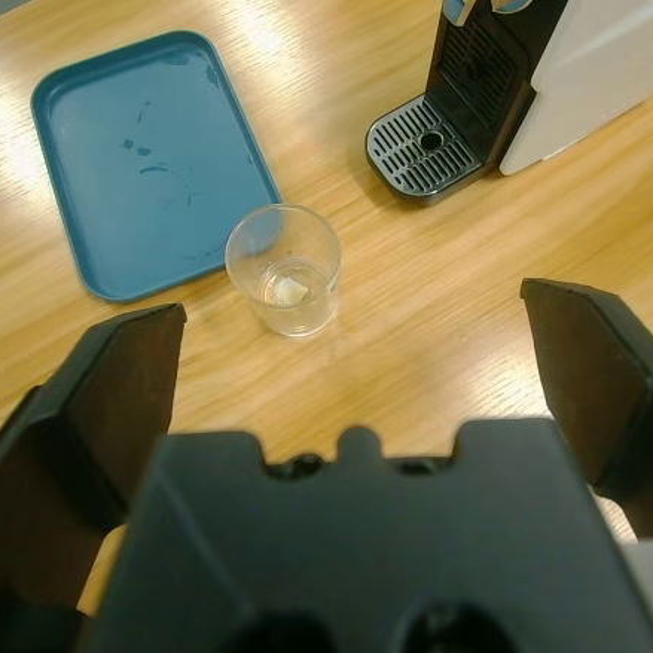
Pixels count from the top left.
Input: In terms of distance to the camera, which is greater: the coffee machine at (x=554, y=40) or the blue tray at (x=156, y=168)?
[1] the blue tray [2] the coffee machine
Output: 1
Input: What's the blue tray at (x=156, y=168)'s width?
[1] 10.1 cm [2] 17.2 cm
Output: 2
